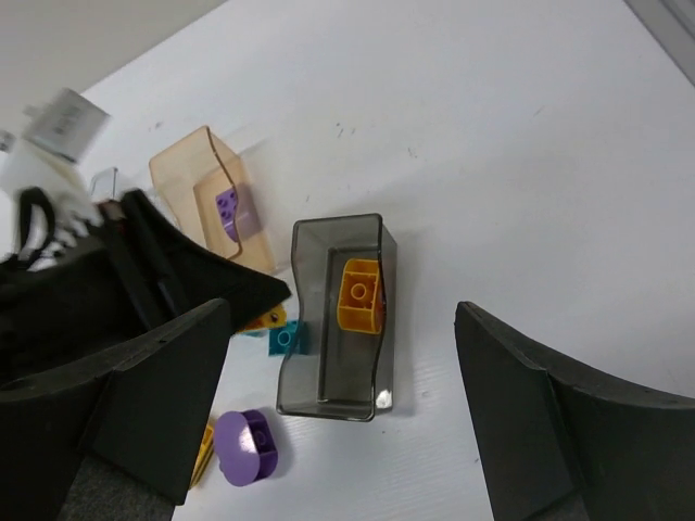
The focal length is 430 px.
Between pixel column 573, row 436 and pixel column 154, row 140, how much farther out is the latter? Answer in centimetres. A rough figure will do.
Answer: Approx. 49 cm.
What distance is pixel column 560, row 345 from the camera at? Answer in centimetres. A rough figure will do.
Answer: Approx. 33 cm.
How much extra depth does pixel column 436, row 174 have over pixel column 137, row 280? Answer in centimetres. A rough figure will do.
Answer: Approx. 19 cm.
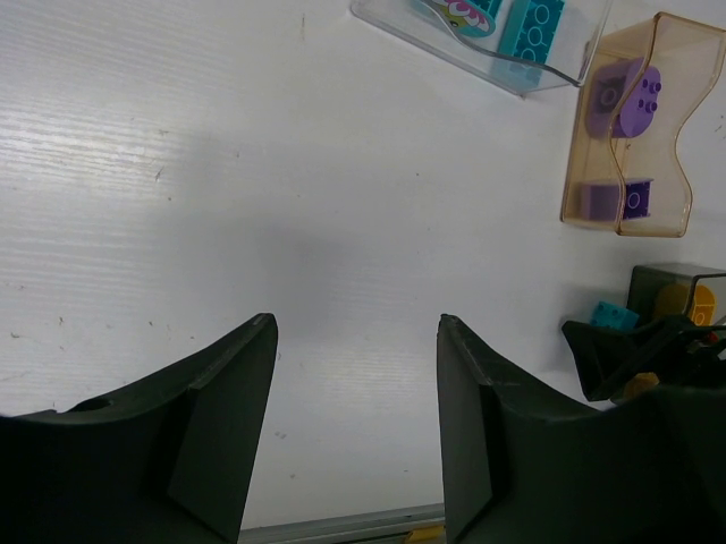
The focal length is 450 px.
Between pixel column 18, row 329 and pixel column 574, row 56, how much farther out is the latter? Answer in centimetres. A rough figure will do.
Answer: Approx. 10 cm.
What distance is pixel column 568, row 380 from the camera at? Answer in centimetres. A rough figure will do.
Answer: Approx. 45 cm.
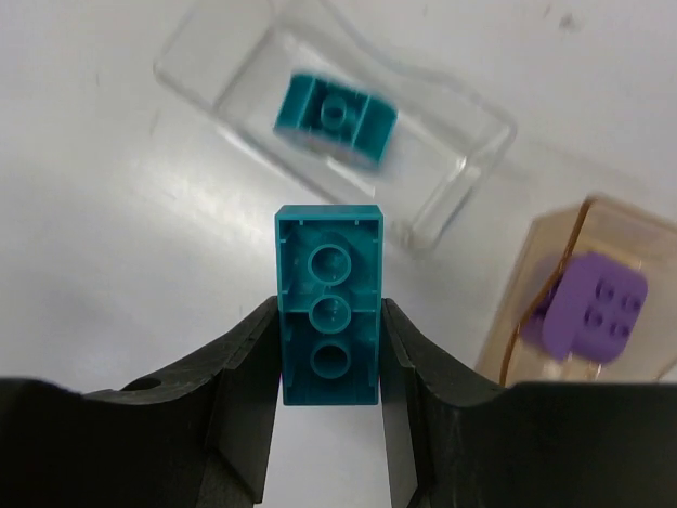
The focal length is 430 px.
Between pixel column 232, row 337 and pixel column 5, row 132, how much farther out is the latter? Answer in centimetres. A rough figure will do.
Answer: Approx. 16 cm.
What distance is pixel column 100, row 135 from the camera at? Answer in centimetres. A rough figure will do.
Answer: Approx. 27 cm.
